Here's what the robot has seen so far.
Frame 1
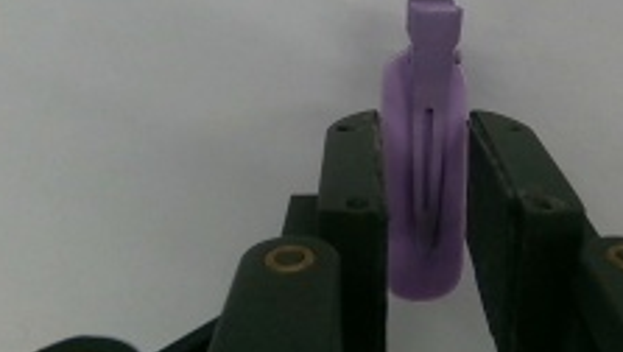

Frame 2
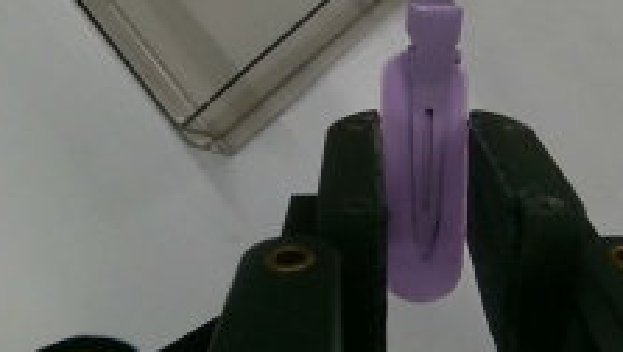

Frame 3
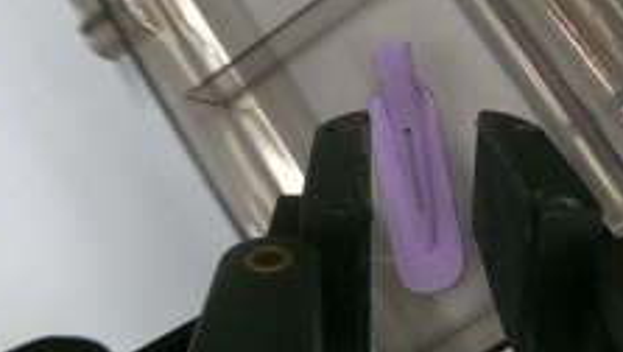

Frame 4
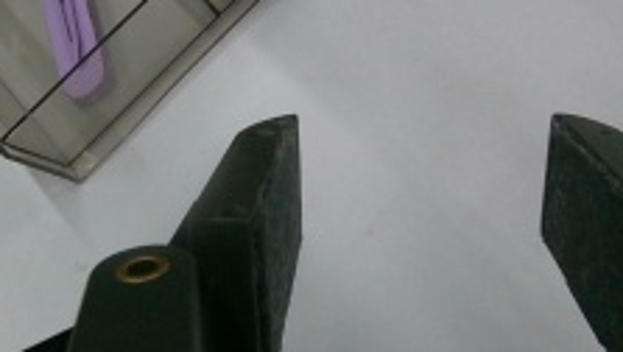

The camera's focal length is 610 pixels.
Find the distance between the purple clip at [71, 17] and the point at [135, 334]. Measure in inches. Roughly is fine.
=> 6 inches.
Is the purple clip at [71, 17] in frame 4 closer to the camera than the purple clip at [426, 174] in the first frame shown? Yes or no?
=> No.
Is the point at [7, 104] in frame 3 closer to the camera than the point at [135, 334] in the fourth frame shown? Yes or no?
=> No.
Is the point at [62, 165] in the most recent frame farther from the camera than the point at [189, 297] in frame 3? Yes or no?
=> Yes.
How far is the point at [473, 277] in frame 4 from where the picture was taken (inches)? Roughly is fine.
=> 6 inches.
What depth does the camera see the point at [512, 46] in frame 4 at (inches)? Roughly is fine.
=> 6 inches.
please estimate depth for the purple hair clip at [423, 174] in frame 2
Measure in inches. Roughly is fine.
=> 4 inches.
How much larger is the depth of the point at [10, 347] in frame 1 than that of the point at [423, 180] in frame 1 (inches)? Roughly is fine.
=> 2 inches.
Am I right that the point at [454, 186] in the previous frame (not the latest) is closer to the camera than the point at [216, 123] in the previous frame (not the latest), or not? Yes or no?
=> Yes.
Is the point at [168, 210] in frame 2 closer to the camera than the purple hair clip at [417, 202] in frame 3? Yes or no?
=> No.
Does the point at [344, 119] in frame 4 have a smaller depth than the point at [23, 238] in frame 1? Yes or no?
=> No.
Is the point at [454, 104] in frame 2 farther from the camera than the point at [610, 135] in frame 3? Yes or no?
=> No.
